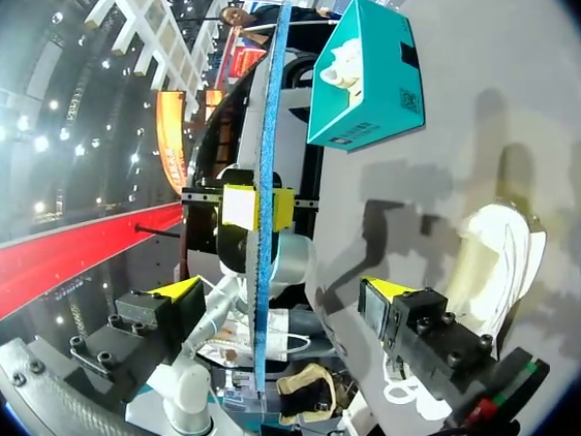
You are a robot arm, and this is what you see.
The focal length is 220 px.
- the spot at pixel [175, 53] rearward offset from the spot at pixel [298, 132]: 2.5 m
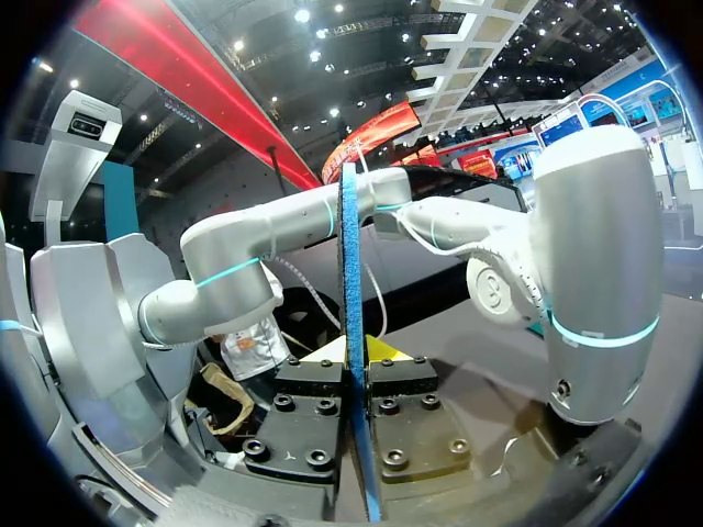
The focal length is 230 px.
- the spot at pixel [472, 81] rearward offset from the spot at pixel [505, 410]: 4.9 m
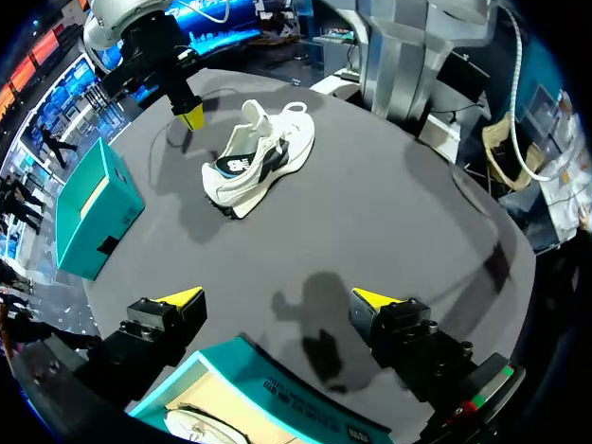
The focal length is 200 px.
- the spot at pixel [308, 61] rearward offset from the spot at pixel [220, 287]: 1.9 m
